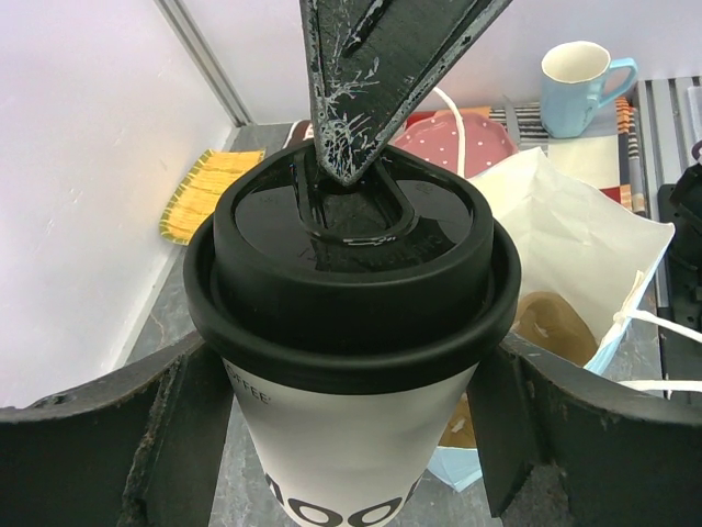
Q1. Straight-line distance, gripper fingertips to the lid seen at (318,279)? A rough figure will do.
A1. 7 centimetres.

